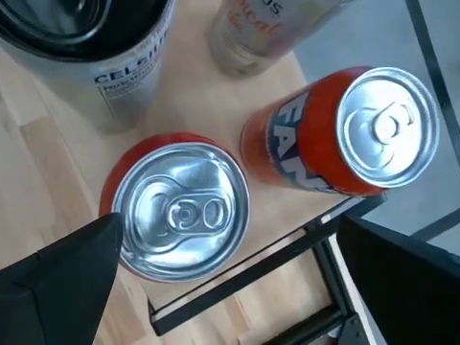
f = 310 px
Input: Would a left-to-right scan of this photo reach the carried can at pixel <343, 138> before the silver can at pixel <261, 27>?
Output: no
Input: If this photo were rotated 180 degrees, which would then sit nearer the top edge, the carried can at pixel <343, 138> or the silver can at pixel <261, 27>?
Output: the carried can
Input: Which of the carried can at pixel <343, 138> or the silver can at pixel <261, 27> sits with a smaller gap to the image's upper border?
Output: the silver can
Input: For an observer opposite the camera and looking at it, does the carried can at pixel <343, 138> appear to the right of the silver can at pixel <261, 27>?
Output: no
